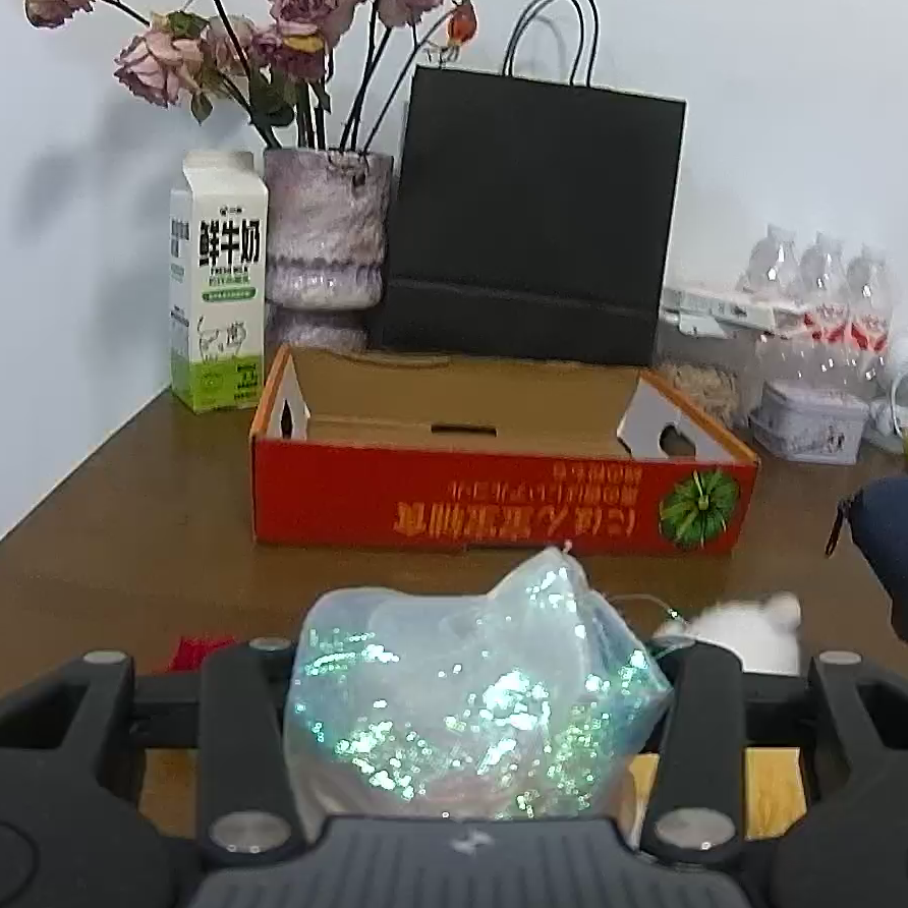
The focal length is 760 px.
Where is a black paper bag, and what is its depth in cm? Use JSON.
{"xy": [530, 234], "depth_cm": 67.4}
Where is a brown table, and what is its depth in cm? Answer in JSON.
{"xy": [92, 548], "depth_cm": 41.8}
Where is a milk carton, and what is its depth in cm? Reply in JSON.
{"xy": [217, 294], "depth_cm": 63.5}
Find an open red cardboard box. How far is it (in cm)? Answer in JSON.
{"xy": [499, 483], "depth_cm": 45.6}
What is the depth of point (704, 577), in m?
0.474
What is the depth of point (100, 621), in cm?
35.2
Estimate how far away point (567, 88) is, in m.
0.633
